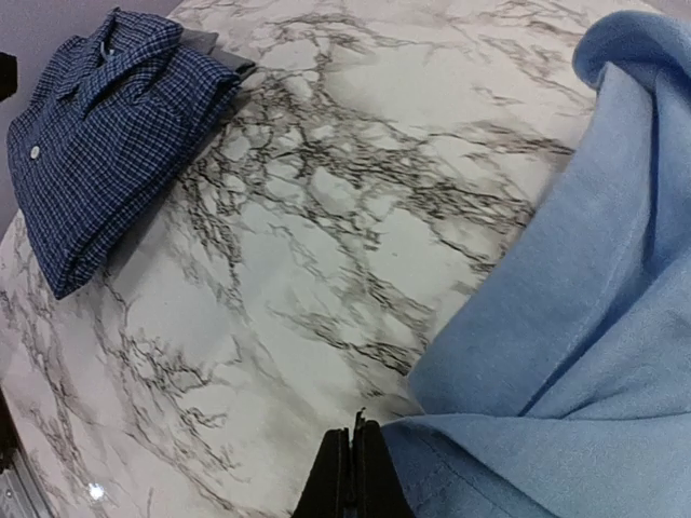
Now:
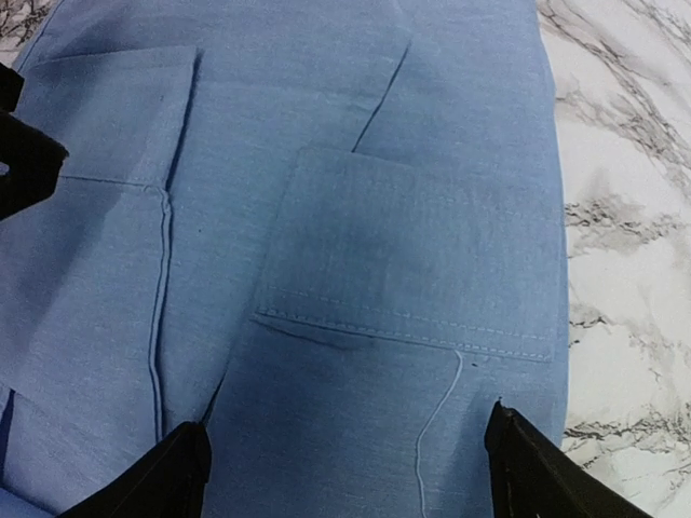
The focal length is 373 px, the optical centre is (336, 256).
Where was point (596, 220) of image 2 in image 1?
out of view
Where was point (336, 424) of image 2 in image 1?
out of view
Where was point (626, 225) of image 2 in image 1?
out of view
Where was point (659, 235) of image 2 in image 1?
out of view
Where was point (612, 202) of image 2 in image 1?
out of view
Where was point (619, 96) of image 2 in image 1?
out of view
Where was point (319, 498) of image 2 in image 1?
out of view
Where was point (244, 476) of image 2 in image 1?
out of view
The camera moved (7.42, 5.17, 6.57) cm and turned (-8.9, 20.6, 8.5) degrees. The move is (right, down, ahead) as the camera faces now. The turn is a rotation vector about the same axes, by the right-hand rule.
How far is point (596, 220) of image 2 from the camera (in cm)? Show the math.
In image 1: out of view, so can't triangulate
Depth ≈ 13.4 cm
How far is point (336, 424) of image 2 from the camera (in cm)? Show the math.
In image 1: out of view, so can't triangulate
Depth ≈ 10.7 cm
